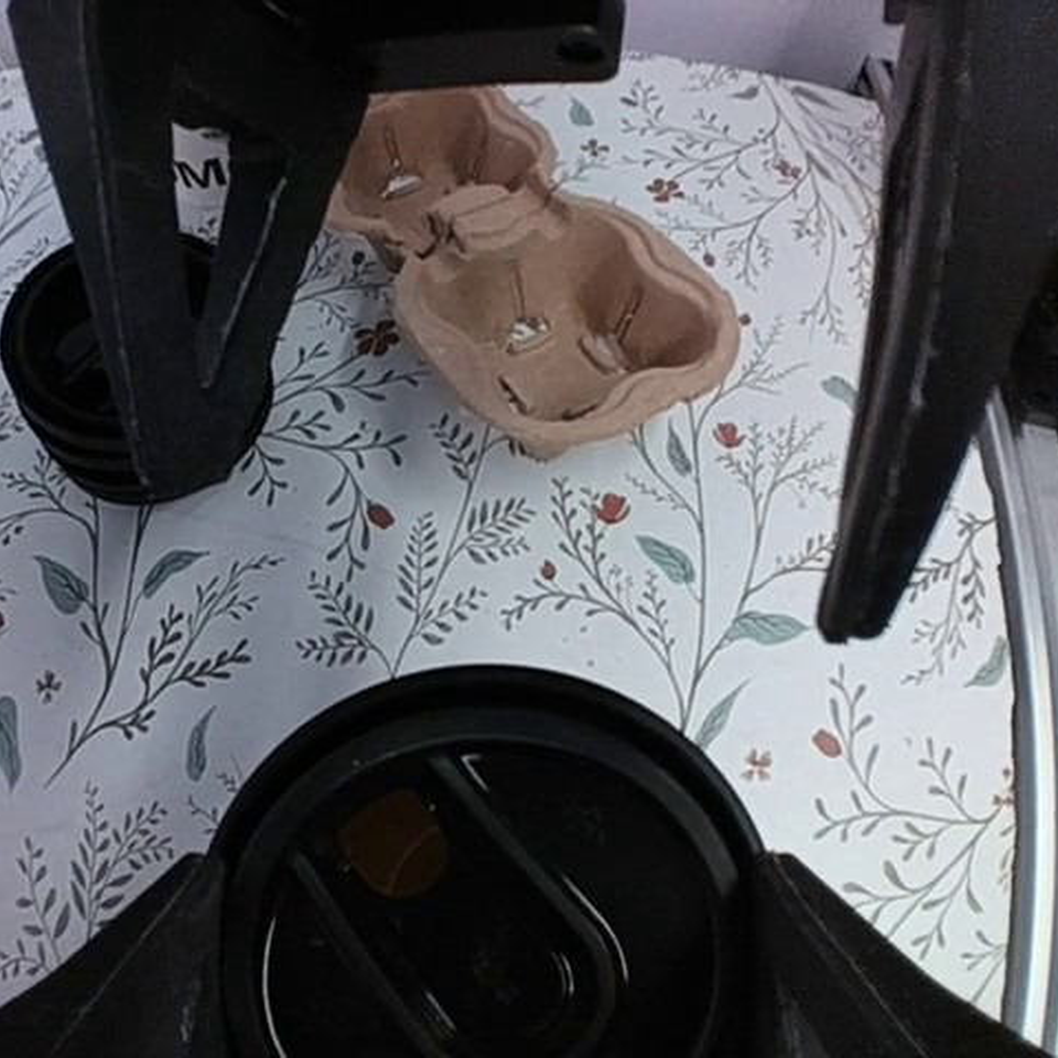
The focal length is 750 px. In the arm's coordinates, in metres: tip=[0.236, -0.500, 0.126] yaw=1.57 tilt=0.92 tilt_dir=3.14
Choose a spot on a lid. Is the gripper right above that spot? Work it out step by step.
Lid: at (488, 860)
Spot straight below the gripper: (488, 898)
Offset right in the picture ≈ 0.000 m
Offset up in the picture ≈ 0.005 m
Picture right, in the arm's axes = (cos(yaw), sin(yaw)) = (cos(1.57), sin(1.57)) = (0.001, 1.000)
Picture up, in the arm's axes = (-sin(yaw), cos(yaw)) = (-1.000, 0.001)
Move = offset right × picture right + offset up × picture up = 0.000 × (0.001, 1.000) + 0.005 × (-1.000, 0.001) = (-0.005, 0.000) m
Target = tip + move = (0.236, -0.500) + (-0.005, 0.000) = (0.231, -0.500) m
Distance to move = √((-0.005)² + 0.000²) = 0.005 m
Lined up (within 0.02 m)? 0.005 < 0.02, so yes
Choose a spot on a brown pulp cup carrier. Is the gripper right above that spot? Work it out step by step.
Brown pulp cup carrier: at (558, 309)
Spot straight below the gripper: (488, 898)
Offset right in the picture ≈ 0.030 m
Offset up in the picture ≈ 0.214 m
Picture right, in the arm's axes = (cos(yaw), sin(yaw)) = (cos(1.57), sin(1.57)) = (0.001, 1.000)
Picture up, in the arm's axes = (-sin(yaw), cos(yaw)) = (-1.000, 0.001)
Move = offset right × picture right + offset up × picture up = 0.030 × (0.001, 1.000) + 0.214 × (-1.000, 0.001) = (-0.214, 0.030) m
Target = tip + move = (0.236, -0.500) + (-0.214, 0.030) = (0.022, -0.470) m
Distance to move = √((-0.214)² + 0.030²) = 0.216 m
Lined up (within 0.02 m)? 0.216 ≥ 0.02, so no
